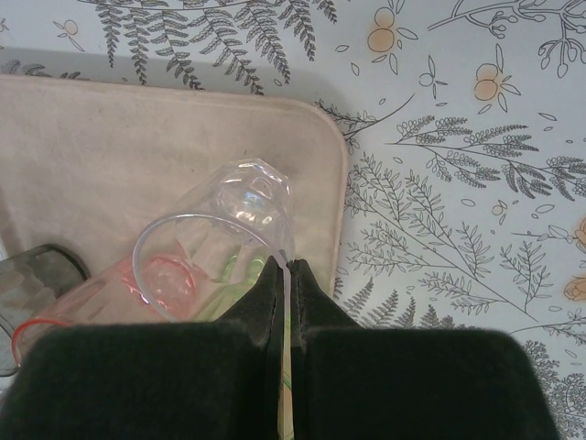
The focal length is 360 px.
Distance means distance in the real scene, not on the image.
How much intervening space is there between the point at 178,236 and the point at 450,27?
0.163 m

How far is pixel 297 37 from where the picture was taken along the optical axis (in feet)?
0.613

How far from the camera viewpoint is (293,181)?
22.0 centimetres

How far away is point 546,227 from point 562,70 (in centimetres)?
8.4

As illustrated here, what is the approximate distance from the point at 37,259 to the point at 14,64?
5.42 inches

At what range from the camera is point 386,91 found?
189 mm

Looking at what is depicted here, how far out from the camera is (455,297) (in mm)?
234

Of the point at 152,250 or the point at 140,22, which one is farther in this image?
the point at 140,22

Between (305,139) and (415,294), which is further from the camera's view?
(415,294)

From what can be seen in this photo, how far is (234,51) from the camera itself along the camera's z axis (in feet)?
0.647

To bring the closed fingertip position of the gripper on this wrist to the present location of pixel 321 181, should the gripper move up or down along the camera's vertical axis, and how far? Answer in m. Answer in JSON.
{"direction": "up", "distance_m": 0.042}

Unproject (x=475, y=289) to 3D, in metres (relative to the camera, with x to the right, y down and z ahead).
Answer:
(0.115, 0.045, 0.228)

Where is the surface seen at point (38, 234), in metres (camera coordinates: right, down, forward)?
(-0.209, 0.013, 0.291)

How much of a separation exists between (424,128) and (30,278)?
0.279 metres

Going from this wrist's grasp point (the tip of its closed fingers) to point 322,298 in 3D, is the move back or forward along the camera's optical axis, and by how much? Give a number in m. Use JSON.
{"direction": "back", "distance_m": 0.051}

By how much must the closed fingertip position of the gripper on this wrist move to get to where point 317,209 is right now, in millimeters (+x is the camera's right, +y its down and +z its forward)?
(16, -25, 76)

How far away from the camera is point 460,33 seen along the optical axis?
6.71 inches

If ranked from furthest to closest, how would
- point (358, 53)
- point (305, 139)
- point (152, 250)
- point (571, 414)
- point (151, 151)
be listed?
point (571, 414)
point (151, 151)
point (305, 139)
point (358, 53)
point (152, 250)

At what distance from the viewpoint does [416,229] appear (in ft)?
0.720

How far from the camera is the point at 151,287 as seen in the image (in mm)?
156

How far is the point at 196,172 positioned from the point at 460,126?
0.519ft

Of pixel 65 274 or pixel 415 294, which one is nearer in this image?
pixel 415 294

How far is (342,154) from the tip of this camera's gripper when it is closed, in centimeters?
7.7

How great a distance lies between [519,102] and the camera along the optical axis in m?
0.177

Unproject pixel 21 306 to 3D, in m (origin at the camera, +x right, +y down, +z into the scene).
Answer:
(-0.181, 0.058, 0.236)

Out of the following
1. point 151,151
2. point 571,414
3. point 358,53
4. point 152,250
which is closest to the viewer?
point 152,250

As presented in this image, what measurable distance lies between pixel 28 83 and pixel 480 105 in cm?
27.4
